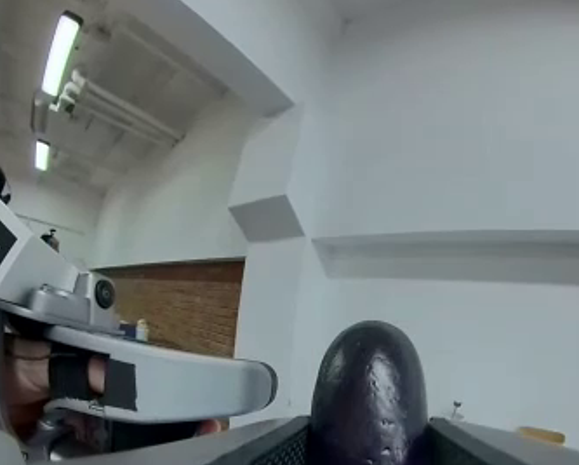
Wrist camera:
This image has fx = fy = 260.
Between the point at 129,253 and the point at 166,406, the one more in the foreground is the point at 166,406.
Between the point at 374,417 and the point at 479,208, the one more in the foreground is the point at 374,417.
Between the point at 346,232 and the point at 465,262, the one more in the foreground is the point at 465,262.
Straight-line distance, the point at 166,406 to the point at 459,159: 119.3 cm.
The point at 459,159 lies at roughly 94.3 cm from the camera.
